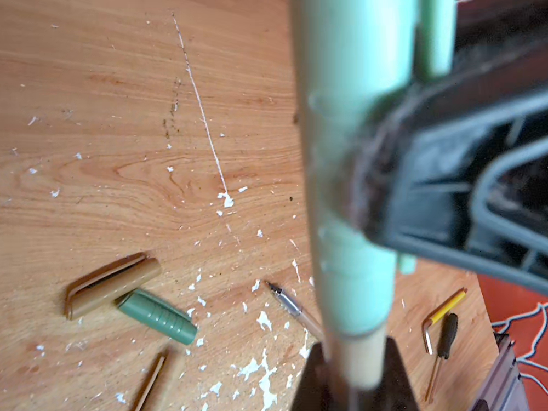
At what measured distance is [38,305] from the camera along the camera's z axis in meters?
0.262

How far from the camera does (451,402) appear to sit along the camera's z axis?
541 millimetres

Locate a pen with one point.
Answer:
(359,378)

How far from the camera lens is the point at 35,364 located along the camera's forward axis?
257 millimetres

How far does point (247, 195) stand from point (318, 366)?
0.961 ft

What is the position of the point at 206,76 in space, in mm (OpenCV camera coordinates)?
(-63, -120, 369)

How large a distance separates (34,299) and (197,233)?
11.0 cm

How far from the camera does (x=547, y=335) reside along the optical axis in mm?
700

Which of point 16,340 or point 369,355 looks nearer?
point 369,355

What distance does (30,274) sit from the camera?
0.859ft

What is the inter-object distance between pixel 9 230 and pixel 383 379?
25.1cm

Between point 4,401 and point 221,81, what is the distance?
26.6 cm

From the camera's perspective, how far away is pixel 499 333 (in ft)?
2.524

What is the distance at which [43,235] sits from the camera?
0.881ft

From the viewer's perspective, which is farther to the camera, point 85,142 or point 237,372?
point 237,372

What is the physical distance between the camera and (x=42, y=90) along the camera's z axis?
0.280 metres

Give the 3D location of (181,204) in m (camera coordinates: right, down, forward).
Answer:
(-0.072, -0.003, 0.331)

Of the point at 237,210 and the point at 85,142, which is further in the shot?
the point at 237,210
